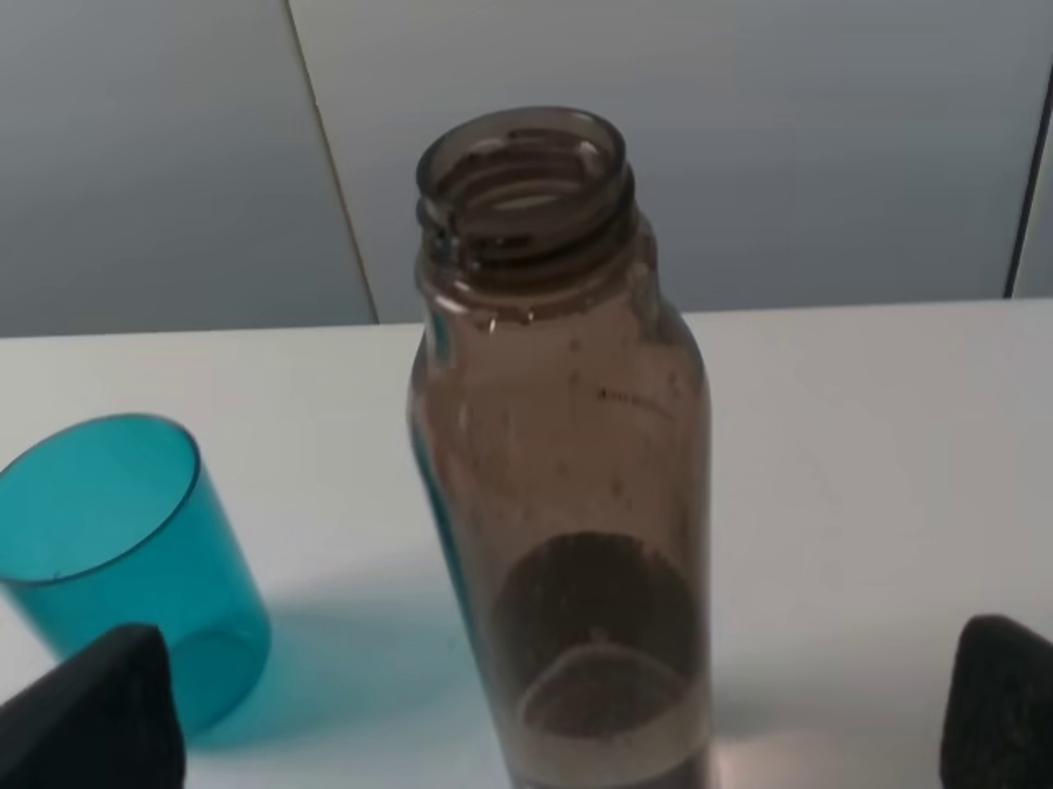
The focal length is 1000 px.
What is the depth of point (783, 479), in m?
0.39
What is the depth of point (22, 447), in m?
0.45
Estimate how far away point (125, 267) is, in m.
0.66
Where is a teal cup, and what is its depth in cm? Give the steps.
Pixel: (124, 559)
Edge pixels: (35, 627), (236, 541)
Span in pixels = √((236 - 35)² + (627 - 541)²) = 219 px
Actual span ≈ 6.2 cm
Distance = focal length × actual span / span in pixels = 1000 × 6.2 / 219 = 28.3 cm
